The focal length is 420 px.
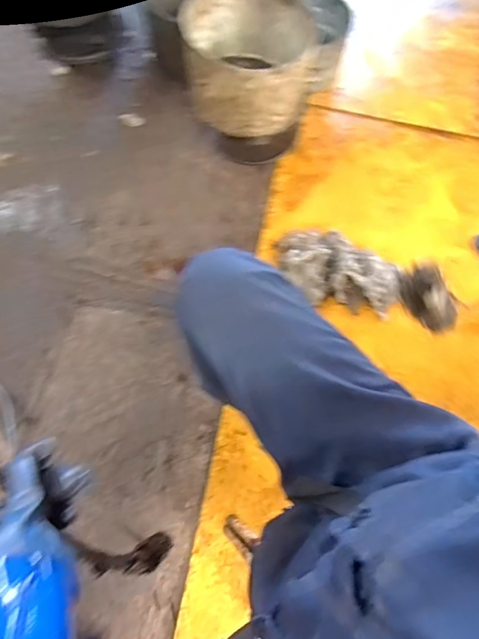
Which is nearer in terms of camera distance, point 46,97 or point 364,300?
point 364,300

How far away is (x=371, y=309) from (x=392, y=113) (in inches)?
24.83

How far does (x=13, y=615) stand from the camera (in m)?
0.331

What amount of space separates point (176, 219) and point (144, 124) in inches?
11.36

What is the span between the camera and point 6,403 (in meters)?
0.814

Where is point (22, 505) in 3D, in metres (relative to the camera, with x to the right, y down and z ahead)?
(-0.192, 0.164, 0.376)

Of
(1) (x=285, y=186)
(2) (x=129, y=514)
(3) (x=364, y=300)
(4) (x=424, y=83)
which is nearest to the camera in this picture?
(2) (x=129, y=514)

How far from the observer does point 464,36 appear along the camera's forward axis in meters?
1.276

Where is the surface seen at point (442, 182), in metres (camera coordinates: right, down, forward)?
(0.521, -0.352, 1.068)

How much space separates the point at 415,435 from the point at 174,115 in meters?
1.003

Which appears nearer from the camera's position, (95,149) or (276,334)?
(276,334)

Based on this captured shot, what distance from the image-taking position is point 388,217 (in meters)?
1.034

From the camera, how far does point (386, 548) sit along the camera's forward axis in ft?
0.669

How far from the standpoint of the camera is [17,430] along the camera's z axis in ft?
2.612

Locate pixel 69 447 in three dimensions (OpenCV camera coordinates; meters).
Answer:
(-0.318, 0.241, 0.795)

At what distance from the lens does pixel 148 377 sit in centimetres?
85.9

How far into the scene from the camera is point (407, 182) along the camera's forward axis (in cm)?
107.9

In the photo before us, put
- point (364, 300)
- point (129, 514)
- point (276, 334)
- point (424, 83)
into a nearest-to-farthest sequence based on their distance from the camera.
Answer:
point (276, 334) < point (129, 514) < point (364, 300) < point (424, 83)

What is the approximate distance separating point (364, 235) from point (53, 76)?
3.045 ft

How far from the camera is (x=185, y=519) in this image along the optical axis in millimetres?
787

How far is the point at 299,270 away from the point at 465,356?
39.6 cm

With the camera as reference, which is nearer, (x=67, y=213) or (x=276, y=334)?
(x=276, y=334)

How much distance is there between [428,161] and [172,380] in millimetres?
850
